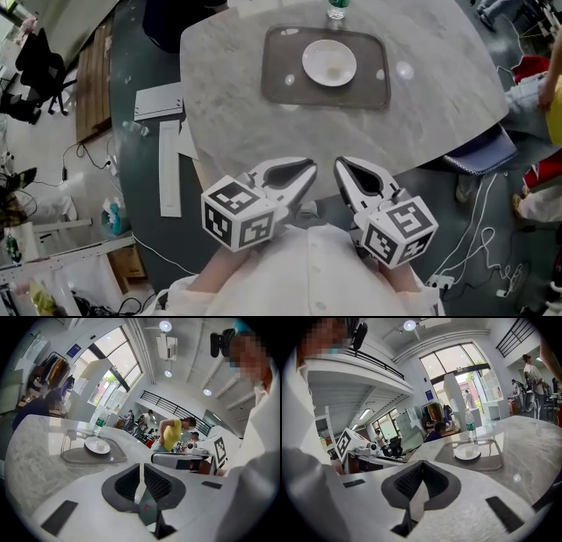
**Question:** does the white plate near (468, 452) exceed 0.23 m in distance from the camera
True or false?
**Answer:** True.

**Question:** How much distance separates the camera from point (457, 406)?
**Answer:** 1.59 m.

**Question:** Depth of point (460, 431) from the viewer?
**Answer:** 2.04 m.

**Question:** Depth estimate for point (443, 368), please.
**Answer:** 2.67 m.

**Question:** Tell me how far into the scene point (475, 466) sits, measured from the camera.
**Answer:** 0.22 m.

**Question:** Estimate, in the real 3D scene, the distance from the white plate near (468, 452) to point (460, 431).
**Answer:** 1.98 m.

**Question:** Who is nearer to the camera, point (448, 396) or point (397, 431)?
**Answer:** Point (448, 396).

